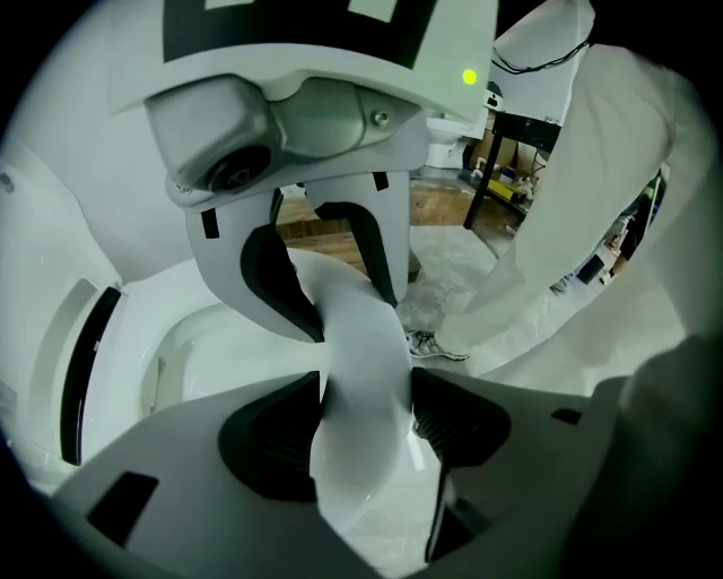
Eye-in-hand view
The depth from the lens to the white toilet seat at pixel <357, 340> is 7.2cm.
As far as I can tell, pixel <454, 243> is 109.4cm from the camera.
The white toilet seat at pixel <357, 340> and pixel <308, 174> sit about 7.8cm from each other.
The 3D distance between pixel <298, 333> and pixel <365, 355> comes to 6.5cm.
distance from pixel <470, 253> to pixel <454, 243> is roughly 13.0cm
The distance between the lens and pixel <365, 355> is 6.7cm.
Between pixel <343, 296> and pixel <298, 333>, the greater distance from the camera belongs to pixel <298, 333>.
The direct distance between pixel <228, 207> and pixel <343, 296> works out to 7.2cm.
